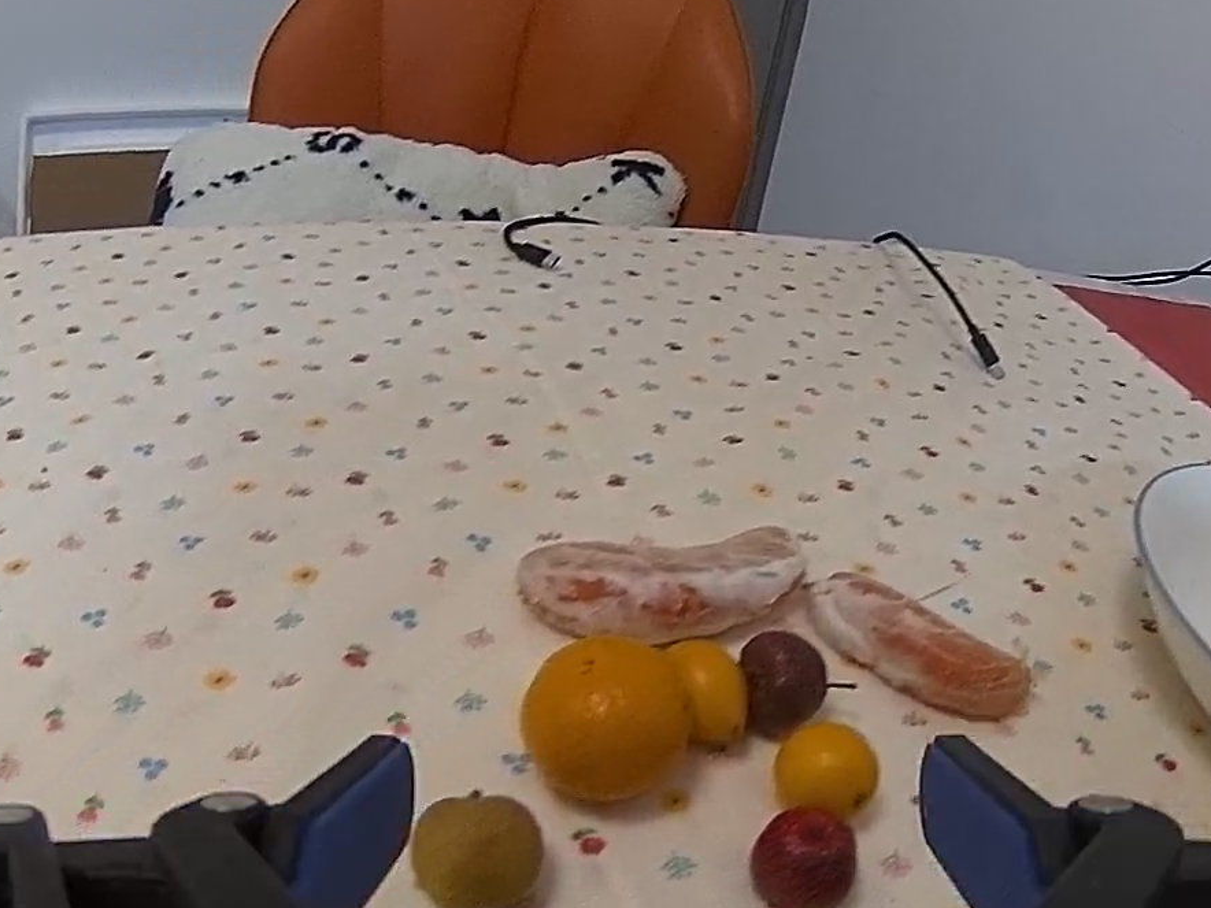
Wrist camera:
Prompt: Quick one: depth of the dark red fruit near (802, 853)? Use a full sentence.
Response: The camera's distance to the dark red fruit near (802, 853) comes out to 20.9 cm.

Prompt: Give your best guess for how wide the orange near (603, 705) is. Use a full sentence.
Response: The orange near (603, 705) has a width of 3.7 cm.

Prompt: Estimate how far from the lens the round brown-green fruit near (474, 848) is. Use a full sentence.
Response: The photo places the round brown-green fruit near (474, 848) at a depth of 19.2 cm.

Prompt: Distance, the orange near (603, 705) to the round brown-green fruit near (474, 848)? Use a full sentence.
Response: The orange near (603, 705) and the round brown-green fruit near (474, 848) are 4.4 cm apart.

